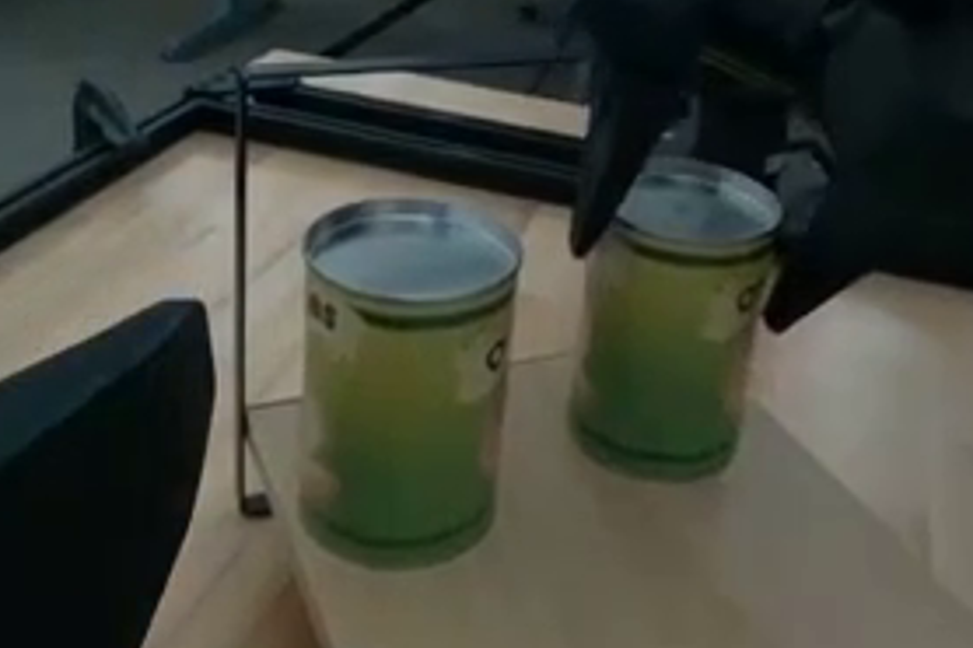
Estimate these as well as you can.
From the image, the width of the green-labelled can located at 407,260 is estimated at 2.4 inches.
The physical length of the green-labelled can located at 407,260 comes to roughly 4.5 inches.
